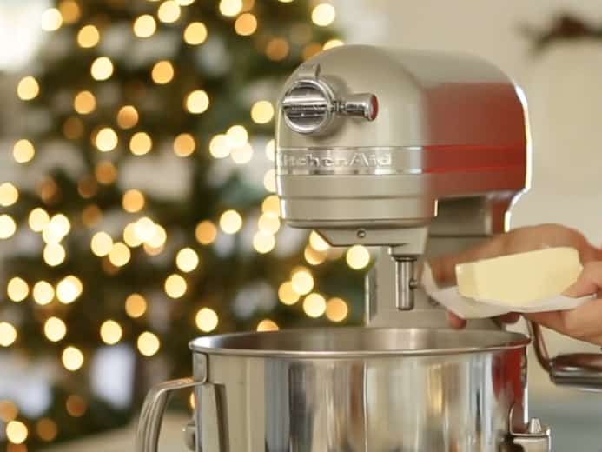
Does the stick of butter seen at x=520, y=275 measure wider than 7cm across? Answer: no
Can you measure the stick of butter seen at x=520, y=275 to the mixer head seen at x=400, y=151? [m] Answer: approx. 0.122m
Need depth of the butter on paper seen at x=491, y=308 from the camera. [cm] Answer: approx. 152.7cm
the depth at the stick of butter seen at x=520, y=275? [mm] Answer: approx. 1492mm
